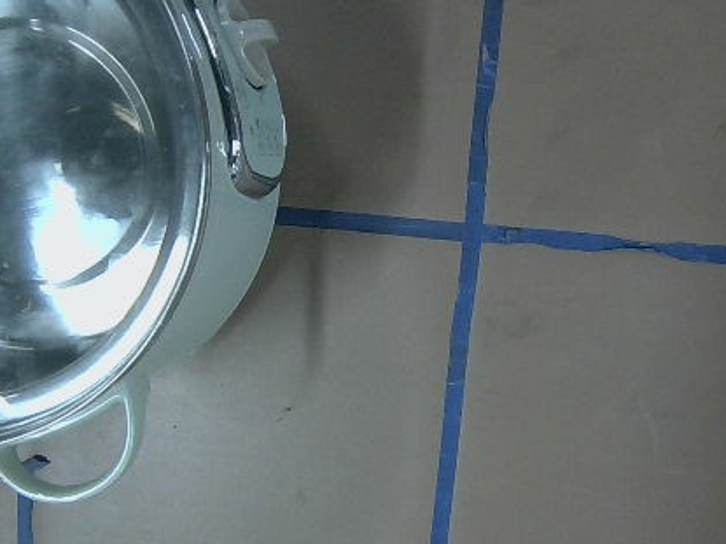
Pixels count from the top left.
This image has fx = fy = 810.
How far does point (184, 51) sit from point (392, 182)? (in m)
0.154 metres
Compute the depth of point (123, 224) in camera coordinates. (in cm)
41.0 centimetres
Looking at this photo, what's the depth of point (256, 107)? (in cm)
35.2 centimetres
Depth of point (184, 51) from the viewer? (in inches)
12.3 inches
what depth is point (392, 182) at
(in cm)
43.7 centimetres
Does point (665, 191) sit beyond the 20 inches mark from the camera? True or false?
false
